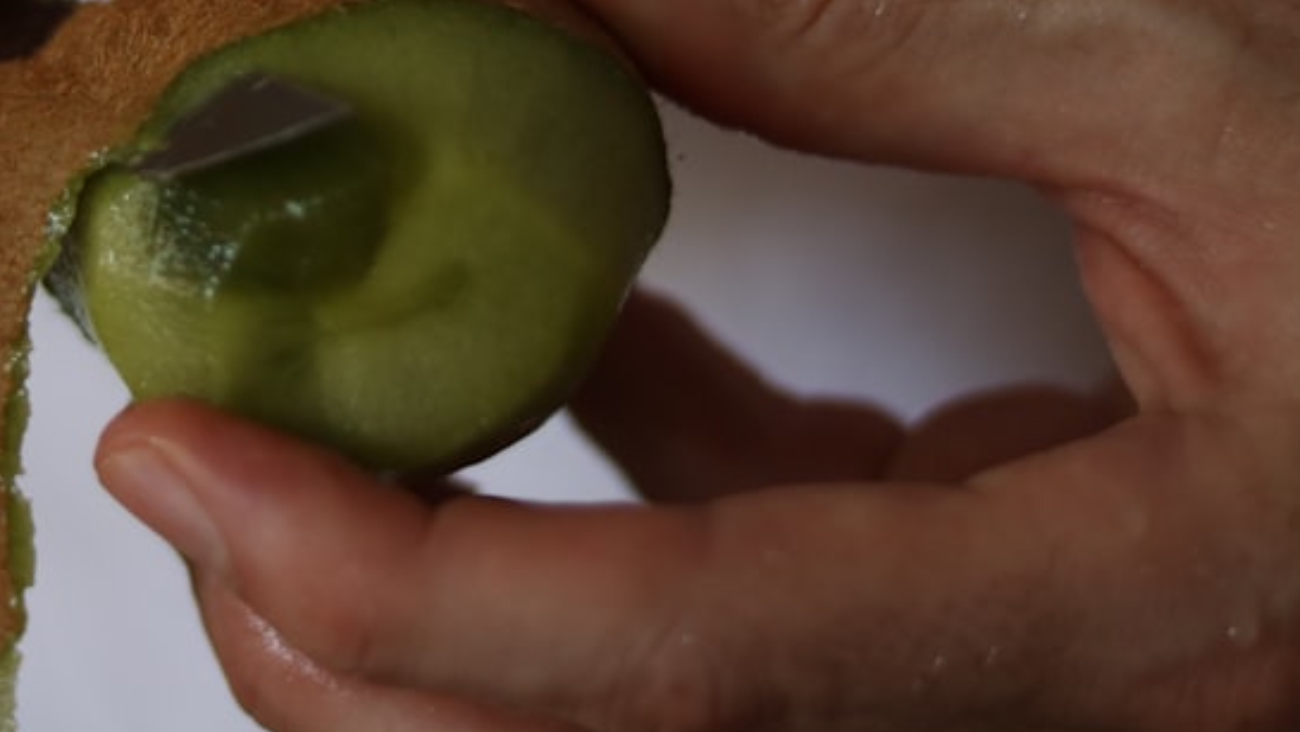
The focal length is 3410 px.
[INFO] depth of the point at [358, 13]: 29.2 cm
[INFO] depth at the peeled fruit at [382, 232]: 29.2 cm
[INFO] estimated depth of the point at [1146, 506]: 28.4 cm
[INFO] estimated depth of the point at [8, 225]: 29.8 cm
